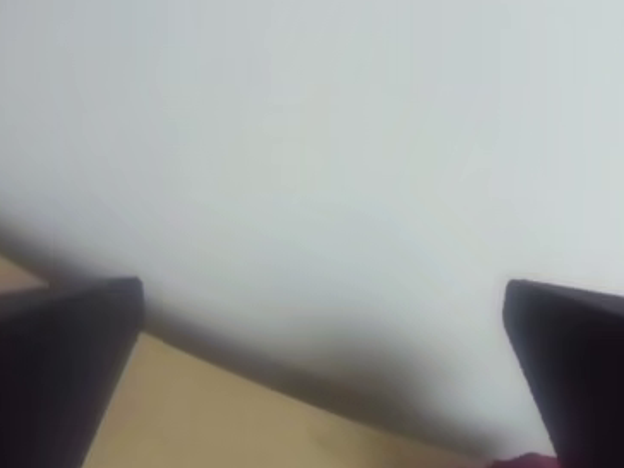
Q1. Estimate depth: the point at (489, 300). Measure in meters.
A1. 0.610 m.

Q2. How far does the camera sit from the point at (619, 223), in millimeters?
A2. Roughly 532 mm from the viewpoint.

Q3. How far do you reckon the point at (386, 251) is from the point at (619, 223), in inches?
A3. Best guess: 9.5 in.

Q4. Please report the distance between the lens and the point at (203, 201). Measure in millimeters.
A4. 623 mm from the camera.

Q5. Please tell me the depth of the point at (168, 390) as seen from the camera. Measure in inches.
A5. The point at (168, 390) sits about 20.8 in away.

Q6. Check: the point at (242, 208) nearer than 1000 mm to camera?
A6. yes

